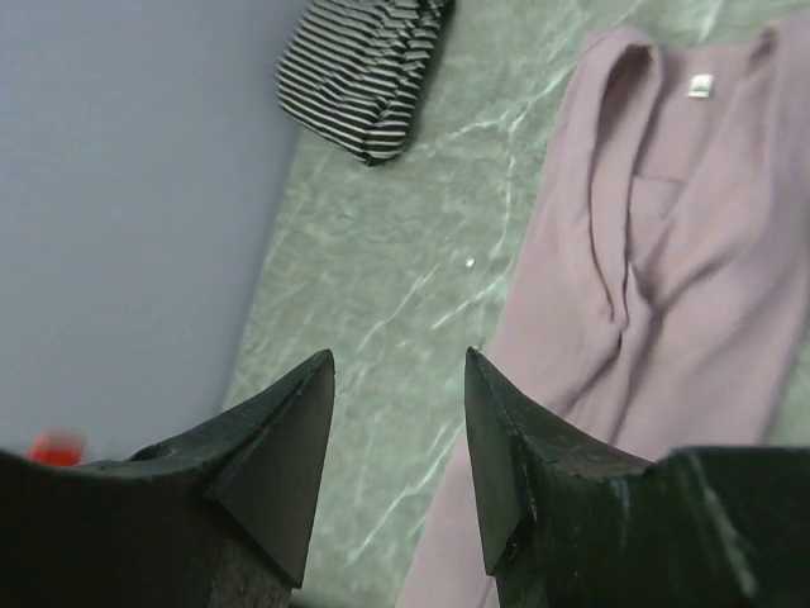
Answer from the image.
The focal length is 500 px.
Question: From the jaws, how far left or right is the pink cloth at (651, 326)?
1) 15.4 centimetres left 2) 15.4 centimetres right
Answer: 2

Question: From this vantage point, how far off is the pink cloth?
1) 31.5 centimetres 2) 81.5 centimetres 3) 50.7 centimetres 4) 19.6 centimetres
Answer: 1

